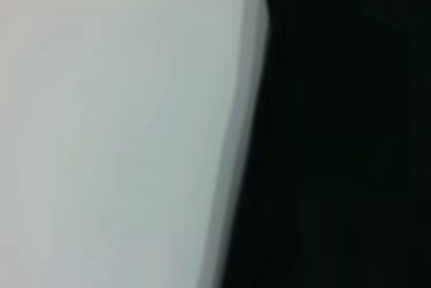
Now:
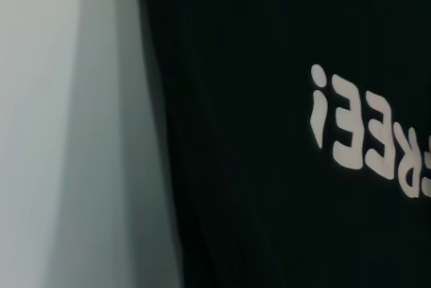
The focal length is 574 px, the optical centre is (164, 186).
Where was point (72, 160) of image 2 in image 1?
[219, 199]
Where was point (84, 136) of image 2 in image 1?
[231, 178]
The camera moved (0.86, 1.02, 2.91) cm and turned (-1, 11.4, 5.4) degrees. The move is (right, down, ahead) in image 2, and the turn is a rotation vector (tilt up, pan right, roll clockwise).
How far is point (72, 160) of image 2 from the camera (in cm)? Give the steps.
Match in image 1: (219, 199)
Lens distortion: small
Without the rotation = (219, 199) rotated by (1, -11.4, -5.4) degrees = (105, 189)
Disparity in x = 105 - 72 = 33 px
Pixels from centre = 105 - 164 = -59 px
Depth = (focal length * move right - pixels from centre * move ahead) / disparity = (574 * 0.86 - (-59) * 2.91) / 33 = (493.64 - (-171.69)) / 33 = 665.33 / 33 = 20.2 cm
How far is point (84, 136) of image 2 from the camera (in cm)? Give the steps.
Match in image 1: (231, 178)
Lens distortion: small
Without the rotation = (231, 178) rotated by (1, -11.4, -5.4) degrees = (115, 167)
Disparity in x = 115 - 84 = 31 px
Pixels from centre = 115 - 164 = -49 px
Depth = (focal length * move right - pixels from centre * move ahead) / disparity = (574 * 0.86 - (-49) * 2.91) / 31 = (493.64 - (-142.59)) / 31 = 636.23 / 31 = 20.5 cm
